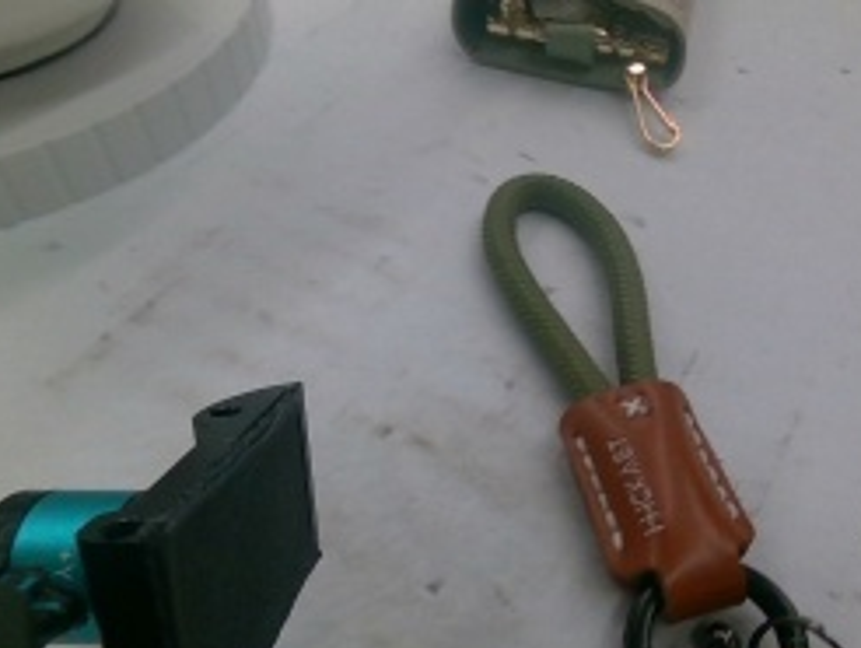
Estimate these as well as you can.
Q1. From the camera's point of view, is the brown key tag @ (673, 534) or the grey pouch farther away?
A1. grey pouch

Q2. Judging by the image, how wide do you think the brown key tag @ (673, 534) is? (Unit: inches) Number only.
A2. 0.9

Q3. How long do you think the brown key tag @ (673, 534) is? (Unit: inches) Number only.
A3. 1.6

